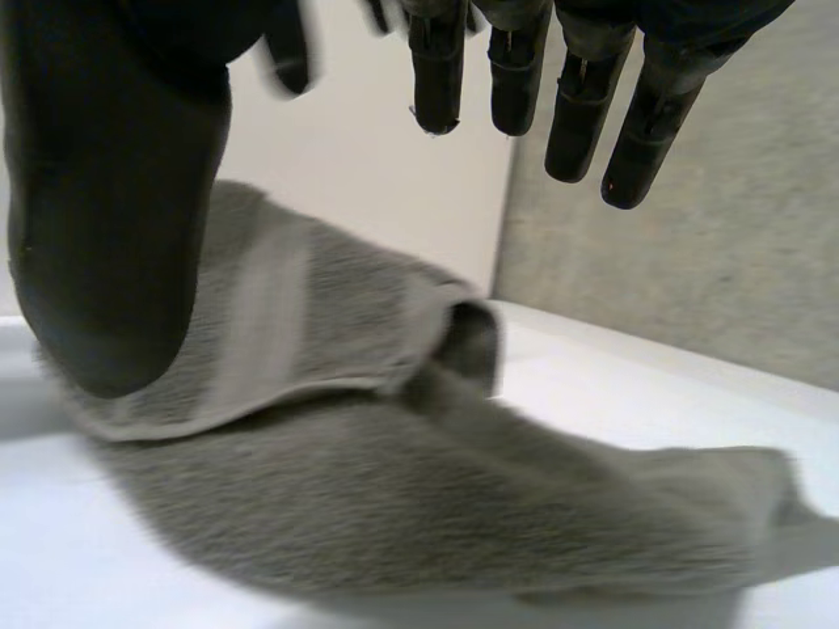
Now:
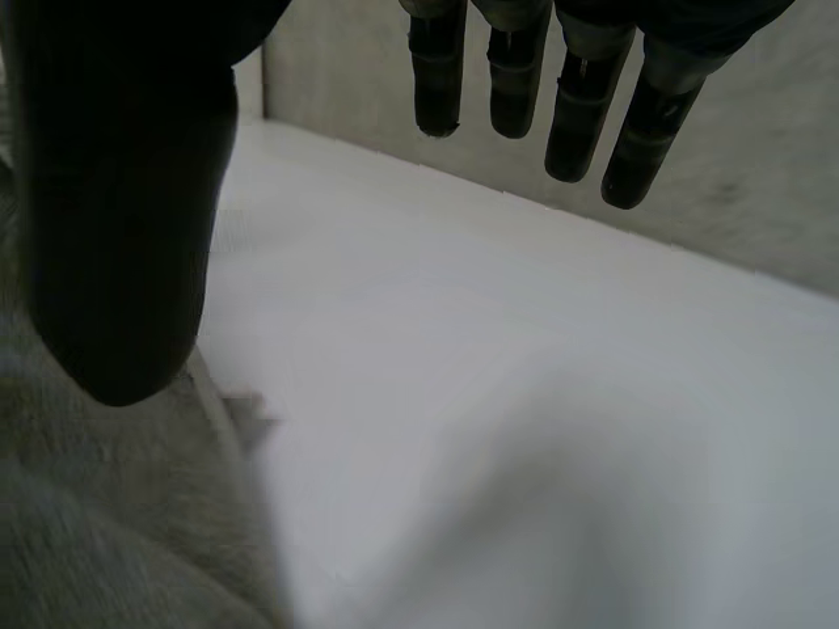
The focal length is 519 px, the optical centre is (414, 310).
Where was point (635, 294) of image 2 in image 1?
out of view
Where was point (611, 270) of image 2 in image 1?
out of view
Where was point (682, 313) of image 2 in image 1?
out of view
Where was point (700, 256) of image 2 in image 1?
out of view
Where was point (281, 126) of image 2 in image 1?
[515, 307]
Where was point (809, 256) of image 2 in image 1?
out of view
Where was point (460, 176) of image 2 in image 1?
[787, 376]
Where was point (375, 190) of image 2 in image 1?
[712, 389]
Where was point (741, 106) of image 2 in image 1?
out of view
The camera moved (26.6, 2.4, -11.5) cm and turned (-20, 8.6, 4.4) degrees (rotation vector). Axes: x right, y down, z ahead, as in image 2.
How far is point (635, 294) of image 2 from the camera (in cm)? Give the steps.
In image 1: out of view, so can't triangulate
Estimated depth ≈ 47.9 cm
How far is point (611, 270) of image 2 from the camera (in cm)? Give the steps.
In image 1: out of view, so can't triangulate
Estimated depth ≈ 51.4 cm
